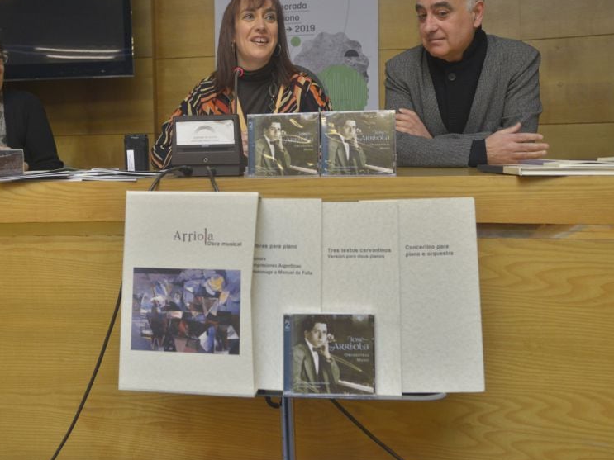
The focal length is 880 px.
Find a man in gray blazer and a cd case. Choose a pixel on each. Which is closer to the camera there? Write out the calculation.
Man in gray blazer: pixel (463, 82), depth ≈ 231.4 cm
Cd case: pixel (329, 355), depth ≈ 120.1 cm
Depths: 120.1 < 231.4
Closer to the camera: cd case
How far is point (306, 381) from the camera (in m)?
1.200
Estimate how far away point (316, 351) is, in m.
1.205
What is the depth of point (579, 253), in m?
1.250
